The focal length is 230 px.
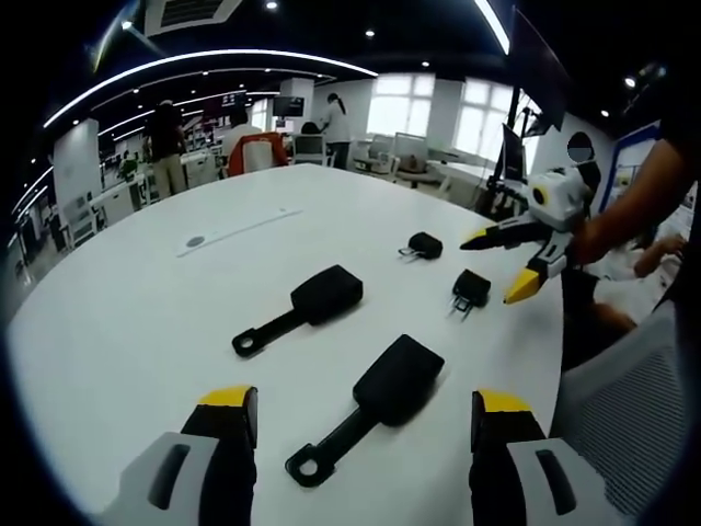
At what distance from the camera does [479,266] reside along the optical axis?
0.38m

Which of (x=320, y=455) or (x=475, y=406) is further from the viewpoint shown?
(x=320, y=455)

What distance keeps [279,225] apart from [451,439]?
450 millimetres

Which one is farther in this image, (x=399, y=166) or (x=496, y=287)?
(x=399, y=166)

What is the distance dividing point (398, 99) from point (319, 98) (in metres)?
2.45

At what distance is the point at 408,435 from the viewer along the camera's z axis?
0.517 feet

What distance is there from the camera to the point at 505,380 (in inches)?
7.86

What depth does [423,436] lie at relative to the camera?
0.514ft

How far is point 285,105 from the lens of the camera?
3022 millimetres

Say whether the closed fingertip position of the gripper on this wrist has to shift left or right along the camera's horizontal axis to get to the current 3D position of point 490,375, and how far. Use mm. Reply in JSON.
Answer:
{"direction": "right", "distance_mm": 132}

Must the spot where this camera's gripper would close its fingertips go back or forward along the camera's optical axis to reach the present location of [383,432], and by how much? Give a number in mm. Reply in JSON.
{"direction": "forward", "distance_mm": 44}

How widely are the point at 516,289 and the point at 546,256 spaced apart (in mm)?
63

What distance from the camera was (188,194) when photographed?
2.153 feet

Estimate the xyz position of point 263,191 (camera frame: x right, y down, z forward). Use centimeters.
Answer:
(-30.7, -29.1, 63.8)

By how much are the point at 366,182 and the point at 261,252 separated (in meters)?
0.57

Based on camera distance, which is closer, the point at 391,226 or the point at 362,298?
the point at 362,298

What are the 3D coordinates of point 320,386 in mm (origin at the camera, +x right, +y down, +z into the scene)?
(-37, 90, 189)

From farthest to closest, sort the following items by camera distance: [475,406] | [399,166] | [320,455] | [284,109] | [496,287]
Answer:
[284,109]
[399,166]
[496,287]
[320,455]
[475,406]

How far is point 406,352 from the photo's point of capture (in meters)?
0.19

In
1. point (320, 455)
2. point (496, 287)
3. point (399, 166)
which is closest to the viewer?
point (320, 455)

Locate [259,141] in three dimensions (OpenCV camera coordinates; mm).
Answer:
(-1019, -1411, 1824)

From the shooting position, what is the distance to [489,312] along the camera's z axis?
28.5 centimetres

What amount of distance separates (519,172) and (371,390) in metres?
1.07

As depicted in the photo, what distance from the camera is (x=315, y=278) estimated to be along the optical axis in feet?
0.86

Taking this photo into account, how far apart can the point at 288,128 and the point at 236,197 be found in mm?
4015

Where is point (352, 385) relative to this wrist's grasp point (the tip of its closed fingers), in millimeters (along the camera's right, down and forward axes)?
(-12, 31, 78)

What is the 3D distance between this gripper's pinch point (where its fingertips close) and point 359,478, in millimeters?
84
